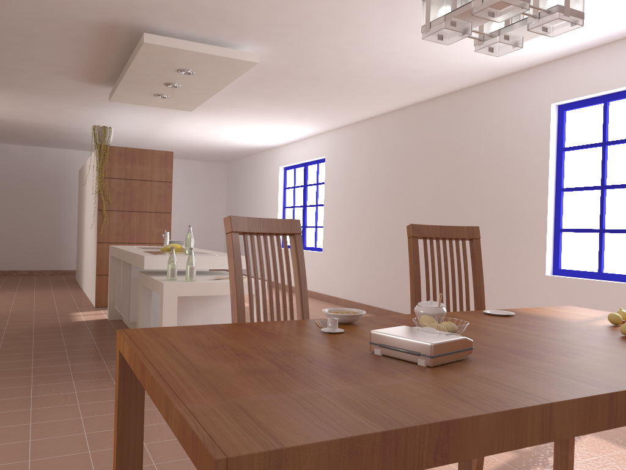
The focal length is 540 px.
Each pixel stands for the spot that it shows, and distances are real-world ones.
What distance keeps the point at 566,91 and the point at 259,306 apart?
3.68 m

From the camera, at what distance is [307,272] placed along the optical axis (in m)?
8.53

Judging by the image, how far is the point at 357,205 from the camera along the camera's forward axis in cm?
724

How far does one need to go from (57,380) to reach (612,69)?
4496 millimetres

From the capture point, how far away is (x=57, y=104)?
22.2ft

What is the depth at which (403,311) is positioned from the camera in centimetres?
627

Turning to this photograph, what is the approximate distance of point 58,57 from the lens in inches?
191

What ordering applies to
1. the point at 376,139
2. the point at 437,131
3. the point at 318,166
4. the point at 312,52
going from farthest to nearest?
the point at 318,166 > the point at 376,139 > the point at 437,131 > the point at 312,52

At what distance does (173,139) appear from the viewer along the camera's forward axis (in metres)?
9.20

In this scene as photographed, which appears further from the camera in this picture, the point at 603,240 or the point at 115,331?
the point at 115,331

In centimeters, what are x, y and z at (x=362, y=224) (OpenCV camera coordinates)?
(65, -14, 712)

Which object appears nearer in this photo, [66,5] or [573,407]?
[573,407]

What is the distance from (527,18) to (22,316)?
5.95m

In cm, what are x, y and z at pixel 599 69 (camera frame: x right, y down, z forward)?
(219, -127, 415)

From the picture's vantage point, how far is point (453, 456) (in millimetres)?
824

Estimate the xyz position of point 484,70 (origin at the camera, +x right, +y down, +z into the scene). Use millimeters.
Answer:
(1531, -1466, 4841)

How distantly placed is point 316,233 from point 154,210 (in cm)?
262

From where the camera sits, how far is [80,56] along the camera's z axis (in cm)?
479

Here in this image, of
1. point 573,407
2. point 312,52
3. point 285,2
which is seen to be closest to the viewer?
point 573,407

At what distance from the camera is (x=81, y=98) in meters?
6.37

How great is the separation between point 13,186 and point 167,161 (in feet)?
16.7

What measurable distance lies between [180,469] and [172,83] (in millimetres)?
3736

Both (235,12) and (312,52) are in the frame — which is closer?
(235,12)
